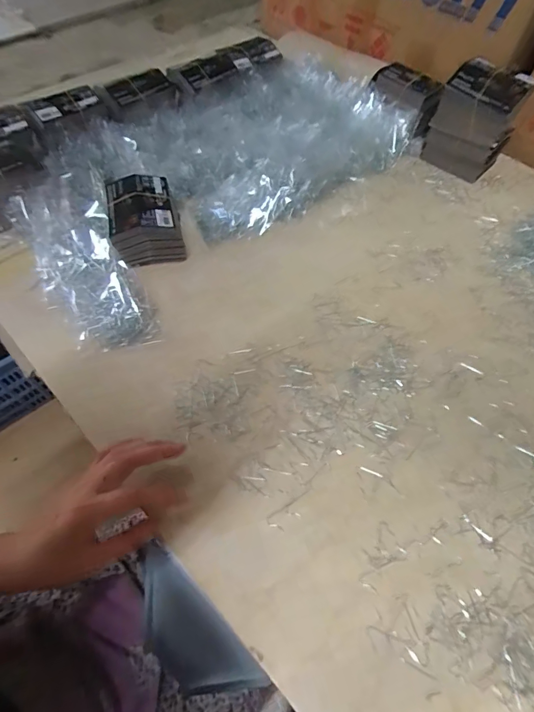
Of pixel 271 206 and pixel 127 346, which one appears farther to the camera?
pixel 271 206

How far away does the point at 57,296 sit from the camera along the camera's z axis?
0.481 m

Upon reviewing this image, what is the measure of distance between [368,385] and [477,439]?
120 mm

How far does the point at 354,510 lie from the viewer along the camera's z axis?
0.364 m

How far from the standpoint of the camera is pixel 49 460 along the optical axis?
109.2 centimetres

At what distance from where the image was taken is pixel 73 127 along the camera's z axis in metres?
0.580

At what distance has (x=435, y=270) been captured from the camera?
53.1cm

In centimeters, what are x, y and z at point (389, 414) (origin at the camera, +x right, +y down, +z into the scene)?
(12.7, 6.1, 41.5)

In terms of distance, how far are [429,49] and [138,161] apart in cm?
55.0

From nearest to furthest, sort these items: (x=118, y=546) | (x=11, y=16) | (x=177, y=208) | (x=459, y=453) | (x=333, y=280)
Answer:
1. (x=118, y=546)
2. (x=459, y=453)
3. (x=333, y=280)
4. (x=177, y=208)
5. (x=11, y=16)

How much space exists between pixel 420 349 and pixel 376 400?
9.2 centimetres

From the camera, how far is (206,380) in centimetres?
42.9

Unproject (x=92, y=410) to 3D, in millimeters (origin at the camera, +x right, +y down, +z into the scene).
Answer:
(-179, 56, 410)

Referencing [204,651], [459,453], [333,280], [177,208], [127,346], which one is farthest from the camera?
[177,208]

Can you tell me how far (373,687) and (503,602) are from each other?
0.130 meters

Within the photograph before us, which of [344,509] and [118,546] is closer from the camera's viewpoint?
[118,546]

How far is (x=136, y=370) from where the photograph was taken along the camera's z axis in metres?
0.436

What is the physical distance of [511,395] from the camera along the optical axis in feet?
1.435

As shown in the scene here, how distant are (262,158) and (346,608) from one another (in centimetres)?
55.9

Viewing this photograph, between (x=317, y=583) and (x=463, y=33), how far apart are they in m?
0.820

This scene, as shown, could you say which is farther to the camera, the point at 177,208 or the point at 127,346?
the point at 177,208

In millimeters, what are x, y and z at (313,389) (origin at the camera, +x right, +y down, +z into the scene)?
(50, 36, 428)

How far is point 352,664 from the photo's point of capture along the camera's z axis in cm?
30.8
